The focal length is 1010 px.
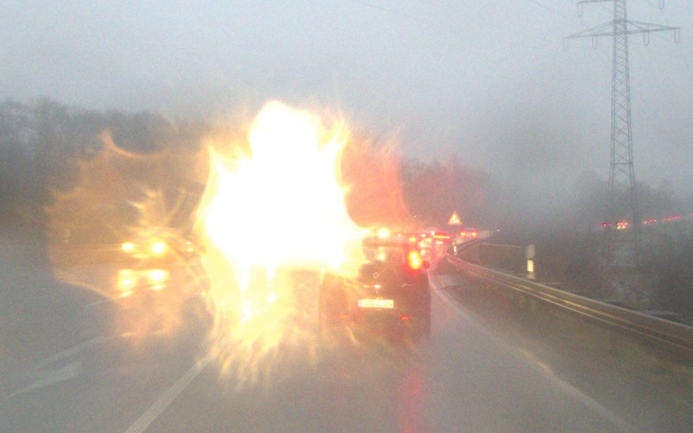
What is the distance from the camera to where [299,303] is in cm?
1371

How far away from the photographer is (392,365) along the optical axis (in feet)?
44.6

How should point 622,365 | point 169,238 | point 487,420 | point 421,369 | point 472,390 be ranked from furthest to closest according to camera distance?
1. point 169,238
2. point 421,369
3. point 622,365
4. point 472,390
5. point 487,420

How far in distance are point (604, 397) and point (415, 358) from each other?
4477 mm

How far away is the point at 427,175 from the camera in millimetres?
60637

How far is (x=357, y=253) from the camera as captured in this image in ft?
44.5

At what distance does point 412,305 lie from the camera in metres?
13.7

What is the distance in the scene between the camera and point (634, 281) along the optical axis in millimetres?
23509

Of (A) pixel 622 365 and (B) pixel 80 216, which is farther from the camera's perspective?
(B) pixel 80 216

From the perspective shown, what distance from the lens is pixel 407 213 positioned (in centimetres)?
6064

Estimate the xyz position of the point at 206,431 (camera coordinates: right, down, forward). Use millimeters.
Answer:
(-1033, 1510, 7432)

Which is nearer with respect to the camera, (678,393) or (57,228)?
(678,393)

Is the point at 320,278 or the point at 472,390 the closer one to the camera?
the point at 472,390

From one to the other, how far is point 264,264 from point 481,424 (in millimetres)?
43124

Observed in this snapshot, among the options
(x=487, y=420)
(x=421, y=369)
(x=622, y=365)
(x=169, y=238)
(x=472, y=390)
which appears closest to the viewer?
(x=487, y=420)

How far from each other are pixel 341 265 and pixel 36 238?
25.3m

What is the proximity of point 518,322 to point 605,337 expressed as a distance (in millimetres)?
3196

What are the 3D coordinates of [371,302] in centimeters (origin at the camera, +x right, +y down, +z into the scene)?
(34, 111, 1364)

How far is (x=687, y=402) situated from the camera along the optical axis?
351 inches

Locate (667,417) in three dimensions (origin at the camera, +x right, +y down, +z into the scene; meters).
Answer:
(2.58, 1.54, 8.09)

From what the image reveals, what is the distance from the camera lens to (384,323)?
13607mm

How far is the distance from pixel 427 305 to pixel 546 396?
15.4ft

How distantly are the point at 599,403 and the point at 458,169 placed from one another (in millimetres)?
51728
